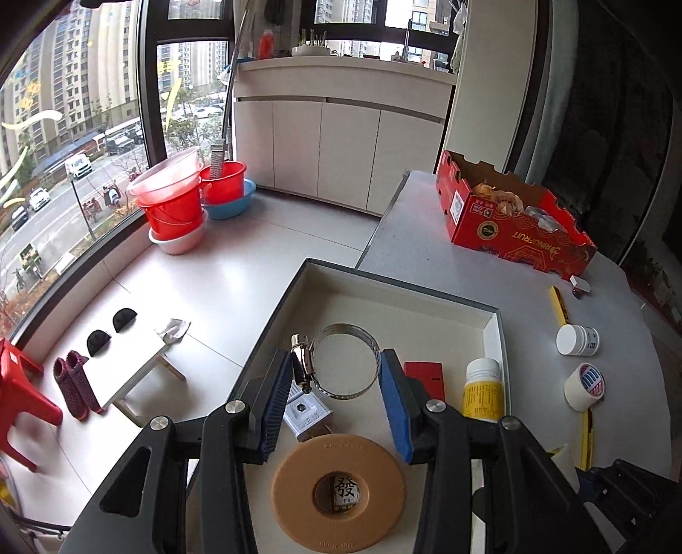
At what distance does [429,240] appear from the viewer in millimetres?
363

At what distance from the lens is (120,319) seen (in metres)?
0.573

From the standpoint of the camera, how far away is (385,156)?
1075mm

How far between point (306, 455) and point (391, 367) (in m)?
0.085

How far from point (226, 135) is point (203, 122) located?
0.226m

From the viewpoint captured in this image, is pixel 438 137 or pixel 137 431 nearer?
pixel 137 431

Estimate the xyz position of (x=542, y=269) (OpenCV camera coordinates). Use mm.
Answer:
(356, -37, 344)

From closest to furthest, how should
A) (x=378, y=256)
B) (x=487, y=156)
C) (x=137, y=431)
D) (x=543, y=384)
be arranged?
(x=543, y=384)
(x=378, y=256)
(x=137, y=431)
(x=487, y=156)

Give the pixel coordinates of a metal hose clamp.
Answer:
[343,367]

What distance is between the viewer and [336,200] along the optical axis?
1353 millimetres

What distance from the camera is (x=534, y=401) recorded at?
0.194 meters

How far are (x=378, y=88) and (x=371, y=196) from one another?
551mm

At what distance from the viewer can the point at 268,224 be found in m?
1.298

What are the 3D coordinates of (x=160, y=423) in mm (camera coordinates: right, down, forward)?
(-57, 43, 63)

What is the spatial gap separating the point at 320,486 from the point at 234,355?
0.740 m

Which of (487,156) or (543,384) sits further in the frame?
(487,156)

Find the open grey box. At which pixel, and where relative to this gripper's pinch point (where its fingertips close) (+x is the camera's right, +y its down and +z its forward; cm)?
(495,337), offset (15.4, 0.9, 8.4)

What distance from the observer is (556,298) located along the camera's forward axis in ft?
0.964

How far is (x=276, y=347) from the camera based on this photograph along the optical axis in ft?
0.716
